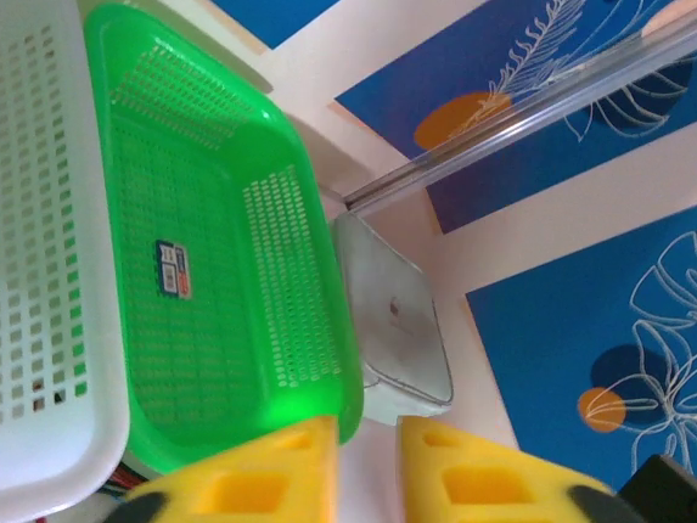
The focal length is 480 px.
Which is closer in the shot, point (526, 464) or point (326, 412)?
point (526, 464)

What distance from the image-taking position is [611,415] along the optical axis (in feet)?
2.191

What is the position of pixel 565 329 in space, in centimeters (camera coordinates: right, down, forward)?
(32.8, 10.2, 71.5)

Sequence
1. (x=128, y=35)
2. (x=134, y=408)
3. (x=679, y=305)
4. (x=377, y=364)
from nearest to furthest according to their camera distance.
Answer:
(x=134, y=408) < (x=128, y=35) < (x=377, y=364) < (x=679, y=305)

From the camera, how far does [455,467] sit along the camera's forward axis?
0.071m

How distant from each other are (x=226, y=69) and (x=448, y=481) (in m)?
0.494

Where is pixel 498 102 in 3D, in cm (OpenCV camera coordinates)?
(23.4, -24.9, 74.1)

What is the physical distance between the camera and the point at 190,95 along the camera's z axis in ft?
1.578

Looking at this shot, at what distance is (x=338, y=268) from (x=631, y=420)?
0.472m

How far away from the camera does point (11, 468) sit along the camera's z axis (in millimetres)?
234

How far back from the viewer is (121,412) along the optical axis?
24.1 cm

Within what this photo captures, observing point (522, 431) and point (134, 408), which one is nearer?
point (134, 408)

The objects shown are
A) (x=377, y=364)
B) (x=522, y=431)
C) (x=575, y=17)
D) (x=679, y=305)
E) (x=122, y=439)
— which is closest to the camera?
(x=122, y=439)

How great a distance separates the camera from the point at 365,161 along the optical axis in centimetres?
80.3

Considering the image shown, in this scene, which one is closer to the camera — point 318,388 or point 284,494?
point 284,494

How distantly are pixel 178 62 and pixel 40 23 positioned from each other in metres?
0.140

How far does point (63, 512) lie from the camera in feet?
0.977

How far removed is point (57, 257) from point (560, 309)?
26.31 inches

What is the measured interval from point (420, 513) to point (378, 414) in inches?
22.80

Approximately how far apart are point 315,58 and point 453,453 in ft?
1.808

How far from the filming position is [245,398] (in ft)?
1.505

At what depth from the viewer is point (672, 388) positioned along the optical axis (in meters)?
0.636

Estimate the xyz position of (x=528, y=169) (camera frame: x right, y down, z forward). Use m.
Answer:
(0.295, -0.150, 0.775)
